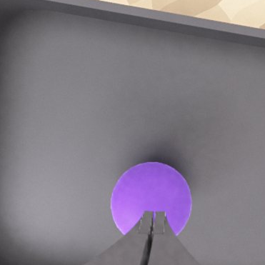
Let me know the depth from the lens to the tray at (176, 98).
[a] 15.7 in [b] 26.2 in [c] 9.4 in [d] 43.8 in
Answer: c
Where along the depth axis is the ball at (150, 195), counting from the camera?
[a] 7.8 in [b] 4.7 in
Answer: a
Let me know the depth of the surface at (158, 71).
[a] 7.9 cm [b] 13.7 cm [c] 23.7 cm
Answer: c
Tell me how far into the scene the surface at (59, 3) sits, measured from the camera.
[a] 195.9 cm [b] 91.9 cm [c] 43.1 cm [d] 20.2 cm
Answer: d
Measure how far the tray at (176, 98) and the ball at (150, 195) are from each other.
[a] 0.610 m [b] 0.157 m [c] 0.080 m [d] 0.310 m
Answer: c
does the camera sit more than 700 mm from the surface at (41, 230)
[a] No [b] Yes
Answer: a
